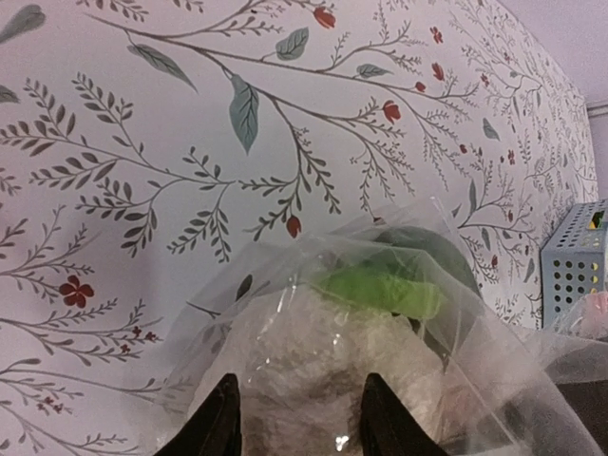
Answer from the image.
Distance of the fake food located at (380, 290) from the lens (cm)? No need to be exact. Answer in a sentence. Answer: In this image, the depth of the fake food located at (380, 290) is roughly 11 cm.
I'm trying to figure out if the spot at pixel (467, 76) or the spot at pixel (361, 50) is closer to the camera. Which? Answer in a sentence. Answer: Of the spot at pixel (361, 50) and the spot at pixel (467, 76), the one nearer the lens is the spot at pixel (361, 50).
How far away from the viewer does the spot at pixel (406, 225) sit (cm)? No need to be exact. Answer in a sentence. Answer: The depth of the spot at pixel (406, 225) is 20 cm.
